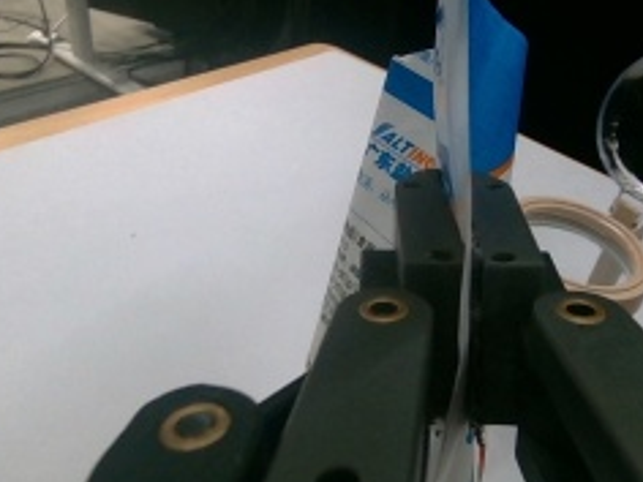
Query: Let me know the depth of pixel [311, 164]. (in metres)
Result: 0.473 metres
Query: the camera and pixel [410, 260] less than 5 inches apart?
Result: yes
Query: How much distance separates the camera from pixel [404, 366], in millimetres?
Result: 67 millimetres
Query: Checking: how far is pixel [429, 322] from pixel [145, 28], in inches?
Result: 93.7 inches
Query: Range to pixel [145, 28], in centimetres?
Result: 223.1 centimetres
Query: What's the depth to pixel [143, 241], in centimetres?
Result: 38.0 centimetres
